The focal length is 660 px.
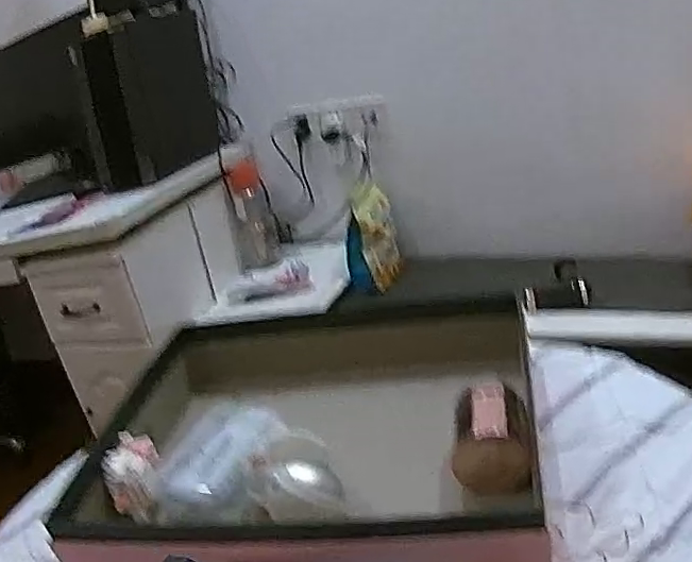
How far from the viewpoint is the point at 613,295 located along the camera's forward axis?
1.210 m

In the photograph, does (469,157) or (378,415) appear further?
(469,157)

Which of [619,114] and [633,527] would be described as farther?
[619,114]

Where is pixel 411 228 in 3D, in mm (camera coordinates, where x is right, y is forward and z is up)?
(154, 1553, 124)

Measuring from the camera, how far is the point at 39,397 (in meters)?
2.180

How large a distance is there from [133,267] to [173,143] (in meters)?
0.329

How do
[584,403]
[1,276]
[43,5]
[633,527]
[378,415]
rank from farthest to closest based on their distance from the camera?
[43,5], [1,276], [378,415], [584,403], [633,527]

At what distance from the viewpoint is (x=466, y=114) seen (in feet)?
4.589

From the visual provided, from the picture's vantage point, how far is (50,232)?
1.246 metres

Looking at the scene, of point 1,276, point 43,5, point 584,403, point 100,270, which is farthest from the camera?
point 43,5

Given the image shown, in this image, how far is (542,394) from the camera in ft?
1.439

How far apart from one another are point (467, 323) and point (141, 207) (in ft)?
3.075

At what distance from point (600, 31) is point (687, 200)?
1.360ft

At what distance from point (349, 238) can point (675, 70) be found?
0.773 m

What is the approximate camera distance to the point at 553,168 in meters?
1.371

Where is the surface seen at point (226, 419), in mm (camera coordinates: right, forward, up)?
(-81, 429, -89)

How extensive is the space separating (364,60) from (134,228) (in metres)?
0.619

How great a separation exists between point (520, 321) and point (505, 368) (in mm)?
43

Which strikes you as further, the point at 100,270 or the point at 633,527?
the point at 100,270

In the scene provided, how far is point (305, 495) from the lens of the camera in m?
0.332

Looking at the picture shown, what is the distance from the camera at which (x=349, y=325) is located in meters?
0.506

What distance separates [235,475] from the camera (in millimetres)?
381

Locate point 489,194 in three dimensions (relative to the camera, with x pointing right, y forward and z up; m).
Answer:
(0.317, 1.450, 0.198)
